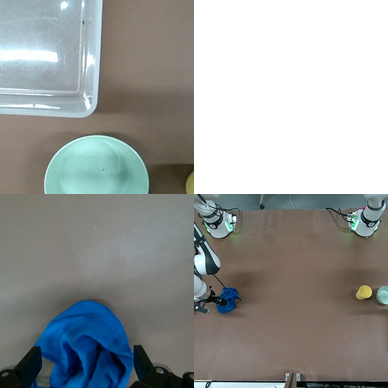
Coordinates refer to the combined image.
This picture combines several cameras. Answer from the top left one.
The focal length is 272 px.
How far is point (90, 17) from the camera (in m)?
0.321
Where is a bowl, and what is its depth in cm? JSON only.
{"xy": [97, 184], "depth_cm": 35.4}
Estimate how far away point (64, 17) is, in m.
0.322
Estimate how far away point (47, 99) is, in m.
0.333
